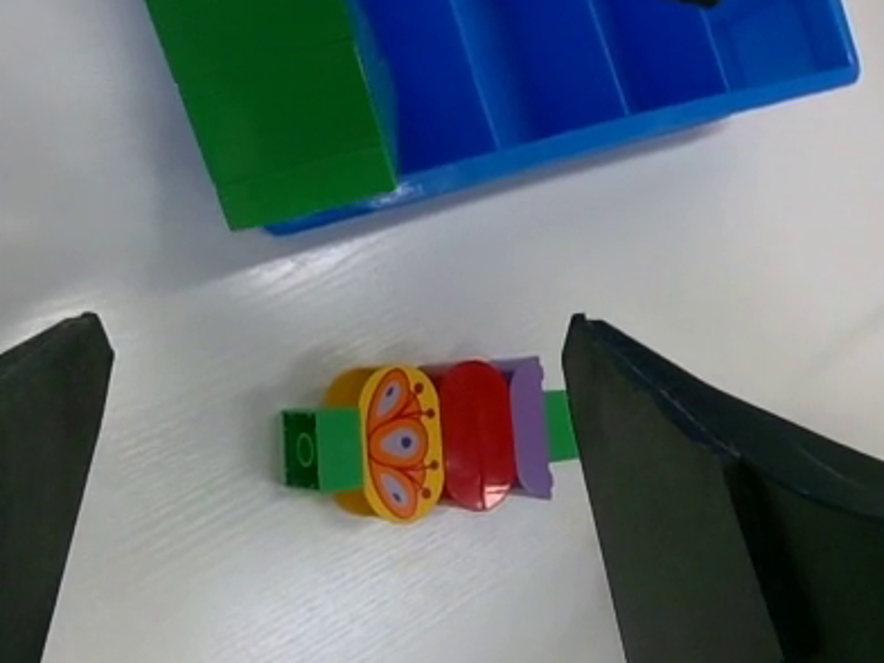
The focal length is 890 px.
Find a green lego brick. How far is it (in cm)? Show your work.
Pixel: (321, 440)
Edges: (321, 411), (325, 492)
Size in the image = √((325 − 321)² + (492 − 411)²) = 81 px
True size ≈ 3.0 cm
Depth = focal length × true size ÷ size in the image = 890 × 3.0 ÷ 81 = 33.0 cm
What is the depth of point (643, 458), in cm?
10.8
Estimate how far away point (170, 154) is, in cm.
35.9
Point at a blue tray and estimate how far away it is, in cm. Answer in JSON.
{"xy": [515, 64], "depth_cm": 45.8}
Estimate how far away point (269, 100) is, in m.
0.151
